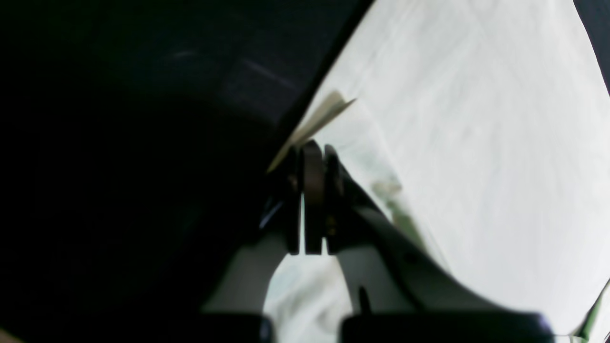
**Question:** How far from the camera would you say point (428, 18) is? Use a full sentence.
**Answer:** The range from the camera to point (428, 18) is 6.0 in.

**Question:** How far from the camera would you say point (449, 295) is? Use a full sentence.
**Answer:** The range from the camera to point (449, 295) is 2.1 in.

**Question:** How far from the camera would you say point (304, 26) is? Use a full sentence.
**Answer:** The range from the camera to point (304, 26) is 4.9 in.

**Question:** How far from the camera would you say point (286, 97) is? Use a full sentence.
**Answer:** The range from the camera to point (286, 97) is 4.9 in.

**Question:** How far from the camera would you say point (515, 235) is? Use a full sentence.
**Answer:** The range from the camera to point (515, 235) is 8.2 in.

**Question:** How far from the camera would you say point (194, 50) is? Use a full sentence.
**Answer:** The range from the camera to point (194, 50) is 4.2 in.

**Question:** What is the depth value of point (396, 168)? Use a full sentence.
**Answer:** Measured from the camera, point (396, 168) is 6.0 in away.

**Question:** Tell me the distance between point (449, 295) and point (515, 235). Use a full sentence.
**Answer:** In the real scene, point (449, 295) and point (515, 235) are separated by 8.2 in, point to point.

